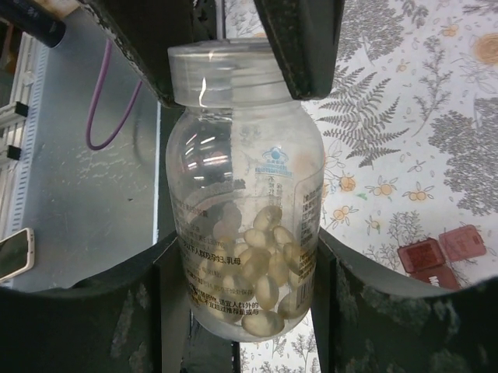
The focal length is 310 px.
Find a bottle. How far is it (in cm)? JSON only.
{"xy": [244, 151], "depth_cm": 8.3}
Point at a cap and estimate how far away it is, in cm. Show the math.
Pixel: (229, 73)
Edges: (226, 40), (232, 106)
Size in pixels = √((232 − 226)² + (106 − 40)²) = 66 px
Actual size ≈ 1.7 cm
Distance = focal length × actual size / size in pixels = 310 × 1.7 / 66 = 8.0 cm
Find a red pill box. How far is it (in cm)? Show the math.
Pixel: (462, 244)
Edges: (457, 228), (467, 258)
Size in pixels = √((467 − 457)² + (258 − 228)²) = 32 px
Actual size ≈ 3.0 cm
Distance = focal length × actual size / size in pixels = 310 × 3.0 / 32 = 29.1 cm
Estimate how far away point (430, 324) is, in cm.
4.8
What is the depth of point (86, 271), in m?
0.503
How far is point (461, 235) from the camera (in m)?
0.292
